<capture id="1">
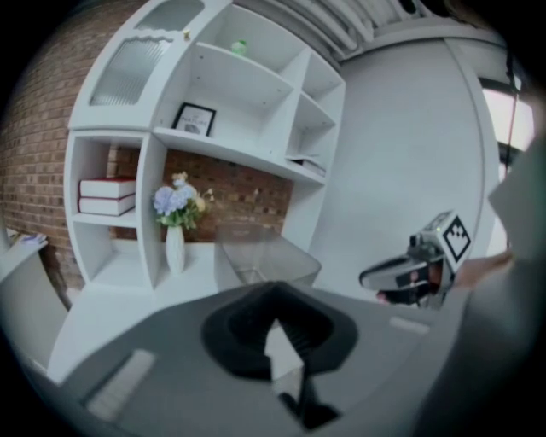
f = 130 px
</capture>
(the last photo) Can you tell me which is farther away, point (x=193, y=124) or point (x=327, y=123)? Point (x=327, y=123).
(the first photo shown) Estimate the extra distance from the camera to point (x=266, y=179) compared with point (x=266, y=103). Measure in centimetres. 26.4 cm.
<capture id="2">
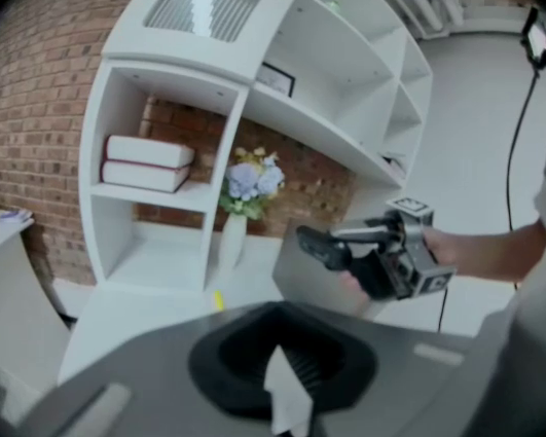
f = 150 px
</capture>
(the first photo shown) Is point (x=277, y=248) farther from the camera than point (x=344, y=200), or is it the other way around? Point (x=344, y=200).
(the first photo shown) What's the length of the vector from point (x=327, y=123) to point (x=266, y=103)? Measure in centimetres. 31.9 cm.
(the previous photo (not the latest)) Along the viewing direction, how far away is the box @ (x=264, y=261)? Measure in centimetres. 60.3 cm.
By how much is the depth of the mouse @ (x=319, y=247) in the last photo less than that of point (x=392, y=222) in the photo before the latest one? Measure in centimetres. 32.5 cm.
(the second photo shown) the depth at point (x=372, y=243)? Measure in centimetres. 20.0 cm.
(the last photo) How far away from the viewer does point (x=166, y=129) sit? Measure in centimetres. 44.0 cm.
